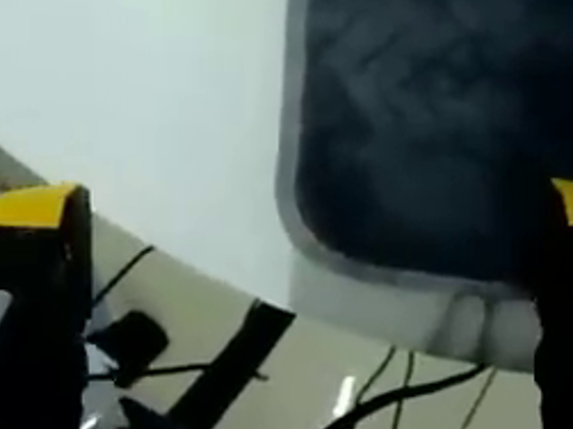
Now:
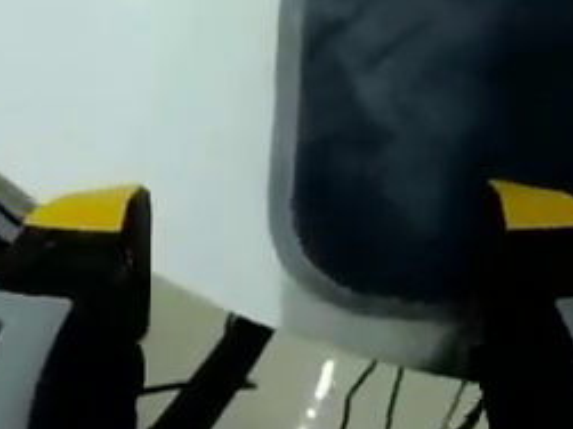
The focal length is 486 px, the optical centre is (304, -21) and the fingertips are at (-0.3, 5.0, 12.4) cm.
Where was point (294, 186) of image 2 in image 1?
[297, 171]
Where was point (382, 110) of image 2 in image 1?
[370, 108]
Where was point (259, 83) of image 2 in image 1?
[265, 82]
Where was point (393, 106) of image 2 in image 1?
[379, 104]
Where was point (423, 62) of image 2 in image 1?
[404, 67]
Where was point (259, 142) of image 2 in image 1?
[266, 133]
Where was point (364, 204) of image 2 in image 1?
[357, 187]
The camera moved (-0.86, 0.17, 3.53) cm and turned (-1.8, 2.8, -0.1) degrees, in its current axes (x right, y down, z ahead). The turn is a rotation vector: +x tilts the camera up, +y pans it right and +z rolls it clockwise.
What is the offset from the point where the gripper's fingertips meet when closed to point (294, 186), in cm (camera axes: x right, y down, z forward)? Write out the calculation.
Same point in image 1: (297, 171)
Lens distortion: large, but it mostly cancels out here
With the camera's turn undone = (297, 171) rotated by (1.8, -2.8, 0.1) degrees = (273, 154)
Disparity in y = 154 − 186 = -32 px
Pixels from centre = 154 − (-21) = 175 px
Depth = (focal length × move down − pixels from centre × move ahead) ÷ disparity = (486 × 0.17 − 175 × 3.53) ÷ (-32) = (82.62 − 617.75) ÷ (-32) = -535.13 ÷ (-32) = 16.7 cm
Right of the camera ≈ -0.4 cm
Down from the camera ≈ 7.6 cm
Offset = (right, down, depth) − fingertips = (-0.4, 7.6, 16.7) − (-0.3, 5.0, 12.4) = (-0.1, 2.6, 4.3) cm
If I closed now, would that point be between the fingertips? no
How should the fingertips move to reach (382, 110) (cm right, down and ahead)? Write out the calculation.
Same point in image 1: (370, 108)
Lens distortion: small
With the camera's turn undone = (370, 108) rotated by (1.8, -2.8, 0.1) degrees = (345, 91)
Disparity in x = 345 − 382 = -37 px
Pixels from centre = 345 − 304 = 41 px
Depth = (focal length × move right − pixels from centre × move ahead) ÷ disparity = (486 × (-0.86) − 41 × 3.53) ÷ (-37) = (-417.96 − 144.73) ÷ (-37) = -562.69 ÷ (-37) = 15.2 cm
Right of the camera ≈ 2.5 cm
Down from the camera ≈ 4.3 cm
Offset = (right, down, depth) − fingertips = (2.5, 4.3, 15.2) − (-0.3, 5.0, 12.4) = (2.8, -0.7, 2.8) cm
If I closed now, would that point be between the fingertips? no
